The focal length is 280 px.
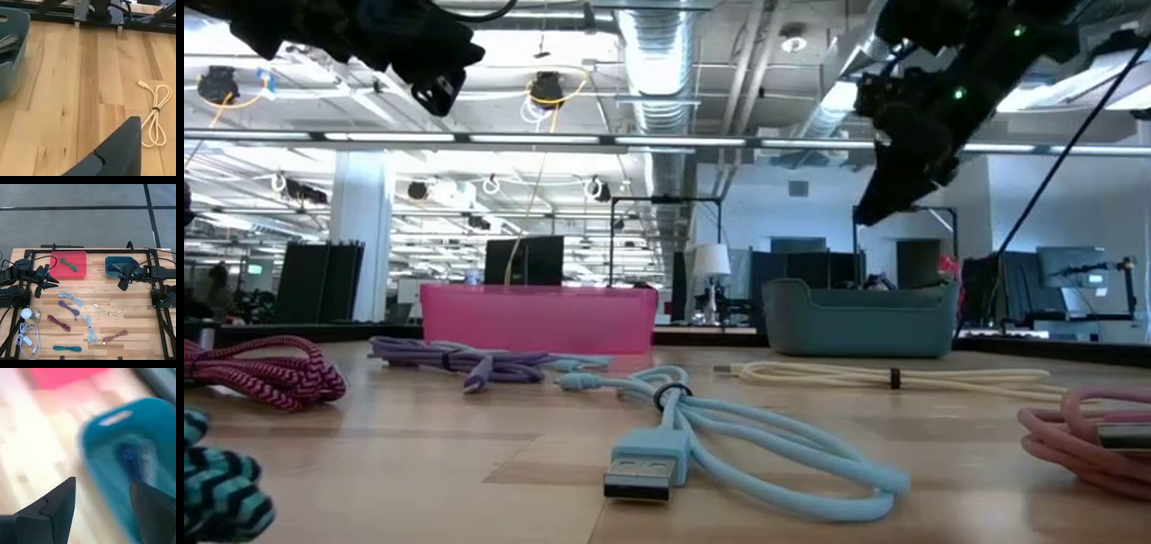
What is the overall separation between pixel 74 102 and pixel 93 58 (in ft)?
0.477

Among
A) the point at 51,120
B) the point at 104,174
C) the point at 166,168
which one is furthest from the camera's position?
the point at 51,120

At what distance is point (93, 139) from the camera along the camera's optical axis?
0.429 m

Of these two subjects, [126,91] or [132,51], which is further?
[132,51]

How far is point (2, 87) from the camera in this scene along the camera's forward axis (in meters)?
0.459

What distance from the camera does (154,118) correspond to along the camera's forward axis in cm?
46.7

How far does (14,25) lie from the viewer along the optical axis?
23.02 inches

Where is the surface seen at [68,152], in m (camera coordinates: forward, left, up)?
(0.408, 0.026, -0.091)

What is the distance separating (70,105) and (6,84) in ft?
0.344

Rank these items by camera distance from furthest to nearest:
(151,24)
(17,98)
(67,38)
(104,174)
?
(151,24), (67,38), (17,98), (104,174)

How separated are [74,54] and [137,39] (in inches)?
6.78

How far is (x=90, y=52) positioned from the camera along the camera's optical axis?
622 millimetres

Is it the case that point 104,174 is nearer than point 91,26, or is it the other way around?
point 104,174

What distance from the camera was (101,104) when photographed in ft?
1.616

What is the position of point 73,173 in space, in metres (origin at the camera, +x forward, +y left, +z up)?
(0.066, 0.003, -0.019)

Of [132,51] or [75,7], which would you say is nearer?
[132,51]

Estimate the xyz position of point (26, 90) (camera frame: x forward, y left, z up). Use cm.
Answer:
(51.0, 10.2, -0.3)

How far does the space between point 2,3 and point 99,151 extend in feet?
2.481

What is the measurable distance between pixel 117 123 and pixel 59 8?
0.411 meters

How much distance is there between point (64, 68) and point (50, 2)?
150mm

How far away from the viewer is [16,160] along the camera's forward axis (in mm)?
395

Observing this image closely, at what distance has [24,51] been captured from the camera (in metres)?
0.590

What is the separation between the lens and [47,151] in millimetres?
409
